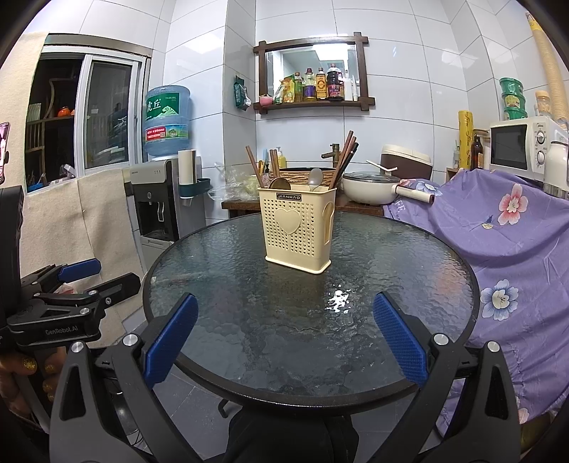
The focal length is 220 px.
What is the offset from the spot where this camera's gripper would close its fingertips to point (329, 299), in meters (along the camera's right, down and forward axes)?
(0.071, 0.075, 0.205)

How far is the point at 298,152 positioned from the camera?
136.9 centimetres

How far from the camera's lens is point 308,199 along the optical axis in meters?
0.370

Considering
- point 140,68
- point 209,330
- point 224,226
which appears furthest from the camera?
point 140,68

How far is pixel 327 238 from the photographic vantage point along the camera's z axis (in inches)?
16.30

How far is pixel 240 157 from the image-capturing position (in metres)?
1.253

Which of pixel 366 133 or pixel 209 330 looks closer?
pixel 209 330

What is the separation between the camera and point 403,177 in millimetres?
987

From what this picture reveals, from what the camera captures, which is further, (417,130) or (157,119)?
(417,130)

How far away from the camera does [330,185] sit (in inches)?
15.31

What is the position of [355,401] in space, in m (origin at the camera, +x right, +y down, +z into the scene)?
(0.071, 0.169, 0.159)

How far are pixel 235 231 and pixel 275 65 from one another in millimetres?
1276

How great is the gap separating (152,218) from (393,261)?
1169 millimetres

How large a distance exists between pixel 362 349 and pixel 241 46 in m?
1.592

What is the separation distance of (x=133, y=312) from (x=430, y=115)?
222.2 centimetres

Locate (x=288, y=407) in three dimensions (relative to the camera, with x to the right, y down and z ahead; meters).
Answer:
(0.004, 0.173, 0.162)

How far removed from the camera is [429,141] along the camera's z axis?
1.074m

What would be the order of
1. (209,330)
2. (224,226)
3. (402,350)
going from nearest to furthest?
(402,350) < (209,330) < (224,226)

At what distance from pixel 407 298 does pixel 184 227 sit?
1066 mm

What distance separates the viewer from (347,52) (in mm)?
1037

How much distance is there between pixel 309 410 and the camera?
160 millimetres

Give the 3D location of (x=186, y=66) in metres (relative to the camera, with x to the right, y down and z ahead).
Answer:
(-0.608, -1.013, 0.975)

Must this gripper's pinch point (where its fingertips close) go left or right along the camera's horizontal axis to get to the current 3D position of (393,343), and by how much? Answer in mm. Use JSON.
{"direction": "right", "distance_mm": 50}

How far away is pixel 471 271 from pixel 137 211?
1443 mm

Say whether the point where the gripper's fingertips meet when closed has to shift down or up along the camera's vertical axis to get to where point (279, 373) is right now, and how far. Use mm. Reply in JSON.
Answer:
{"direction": "down", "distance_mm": 123}

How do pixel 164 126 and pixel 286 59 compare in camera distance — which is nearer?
pixel 164 126

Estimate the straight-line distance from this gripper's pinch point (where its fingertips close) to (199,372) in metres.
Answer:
0.169
